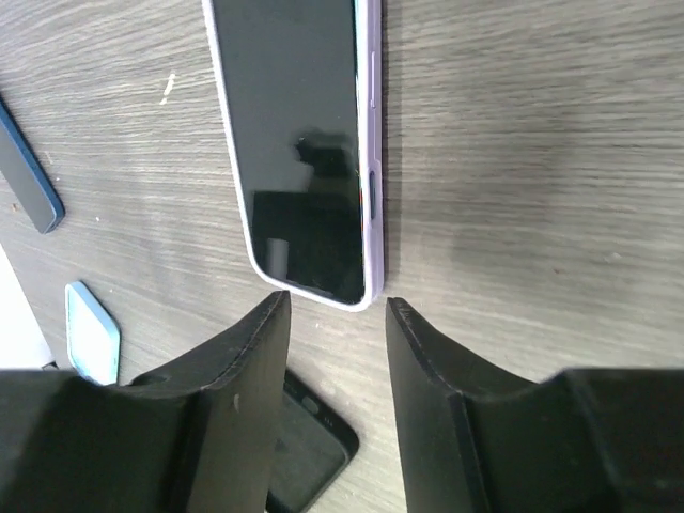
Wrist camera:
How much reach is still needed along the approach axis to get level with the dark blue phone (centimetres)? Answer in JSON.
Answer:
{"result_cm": 19.6}
